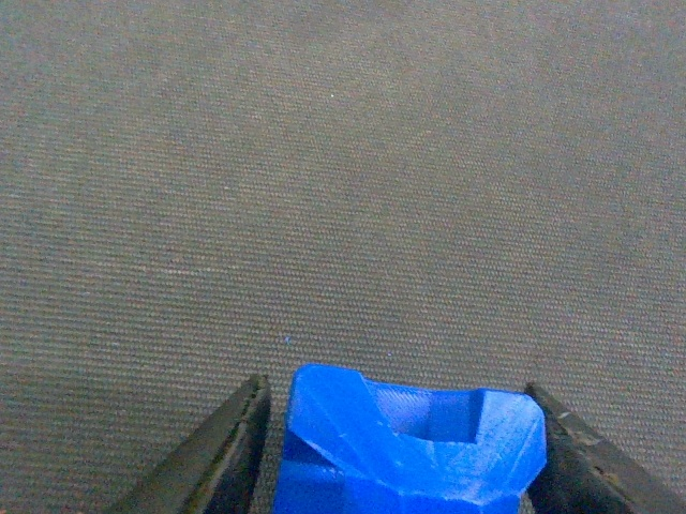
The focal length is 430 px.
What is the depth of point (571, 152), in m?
0.214
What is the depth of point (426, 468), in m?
0.068
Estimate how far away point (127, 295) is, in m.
0.159
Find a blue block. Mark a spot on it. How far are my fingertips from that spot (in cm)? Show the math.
Where the fingertips would meet: at (389, 362), depth ~ 10.1 cm
Blue block: at (372, 447), depth ~ 6.9 cm
Ahead = object depth - fingertip depth = 6.9 - 10.1 = -3.2 cm
Right of the fingertips ~ -0.6 cm
Down from the fingertips ~ 0.6 cm
Distance = sqrt(ahead**2 + right**2 + down**2) = sqrt((-3.2)**2 + (-0.6)**2 + 0.6**2) = 3.3 cm
